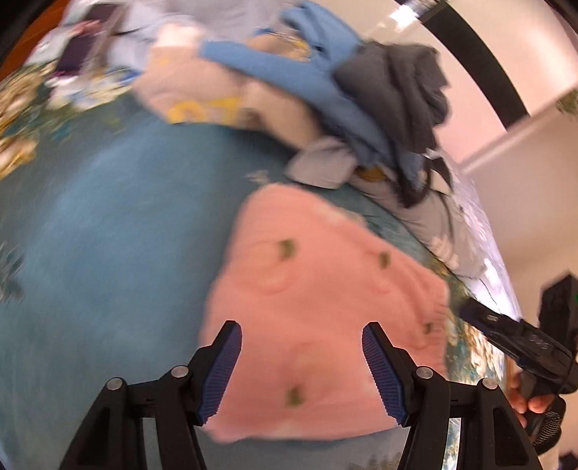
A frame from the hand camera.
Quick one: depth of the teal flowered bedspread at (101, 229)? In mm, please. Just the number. 175
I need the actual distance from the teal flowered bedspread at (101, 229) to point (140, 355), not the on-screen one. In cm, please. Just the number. 12.0
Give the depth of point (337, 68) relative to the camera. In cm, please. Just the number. 29.0
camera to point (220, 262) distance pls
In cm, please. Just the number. 23.1
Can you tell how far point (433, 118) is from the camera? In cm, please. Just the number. 28.3
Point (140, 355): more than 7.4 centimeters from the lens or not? yes
